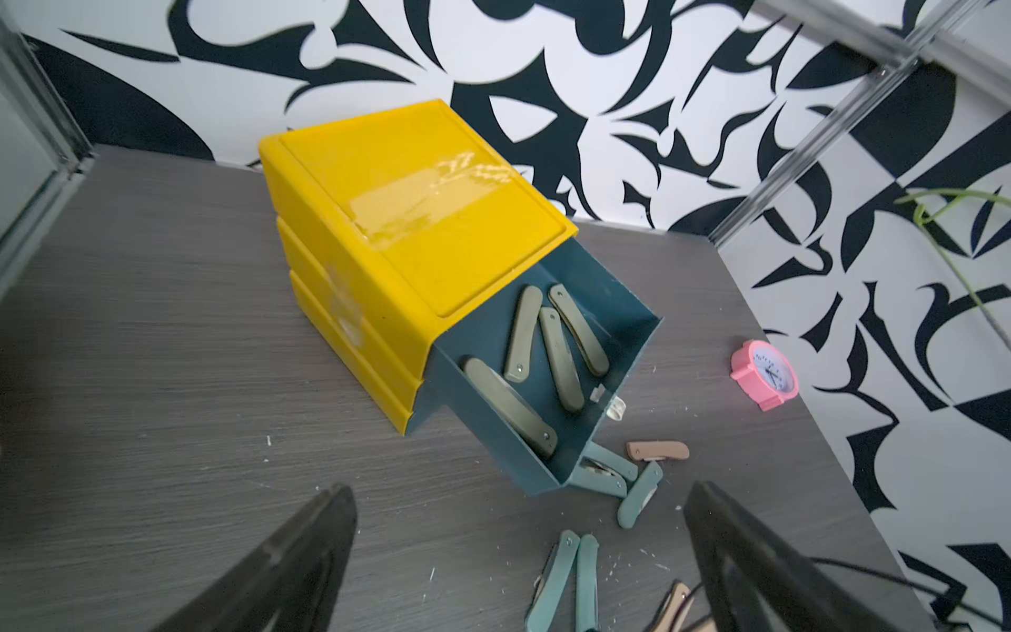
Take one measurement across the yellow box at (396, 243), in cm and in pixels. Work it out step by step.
True size ≈ 19.8 cm
Opposite edges: (281, 135), (470, 312)
Apparent size = √((470 − 281)² + (312 − 135)²) = 259 px
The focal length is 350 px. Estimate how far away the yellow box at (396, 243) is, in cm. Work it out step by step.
Distance = focal length × true size / apparent size = 350 × 19.8 / 259 = 26.8 cm
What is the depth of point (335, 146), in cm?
28.7
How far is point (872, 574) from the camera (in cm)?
51.1
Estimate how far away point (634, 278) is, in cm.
70.4
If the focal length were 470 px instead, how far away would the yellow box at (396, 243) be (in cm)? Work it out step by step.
Distance = focal length × true size / apparent size = 470 × 19.8 / 259 = 35.9 cm
